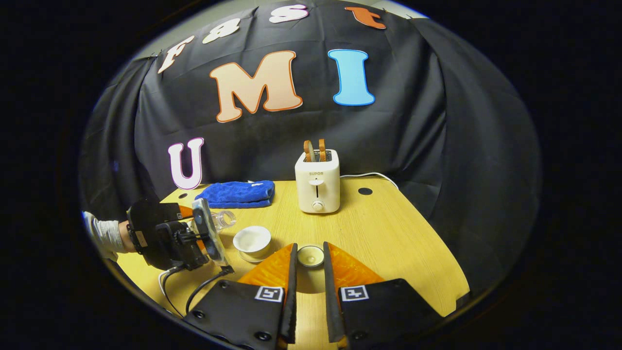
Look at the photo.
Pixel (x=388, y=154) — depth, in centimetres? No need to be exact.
It's about 59 centimetres away.

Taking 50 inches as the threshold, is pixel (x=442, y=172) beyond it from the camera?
No

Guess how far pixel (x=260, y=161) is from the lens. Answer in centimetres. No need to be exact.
Looks like 72 centimetres.

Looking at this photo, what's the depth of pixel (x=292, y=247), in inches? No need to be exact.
5 inches or so.

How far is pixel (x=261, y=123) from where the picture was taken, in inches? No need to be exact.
Roughly 24 inches from the viewpoint.

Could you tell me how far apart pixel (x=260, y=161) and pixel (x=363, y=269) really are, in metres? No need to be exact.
0.70 metres

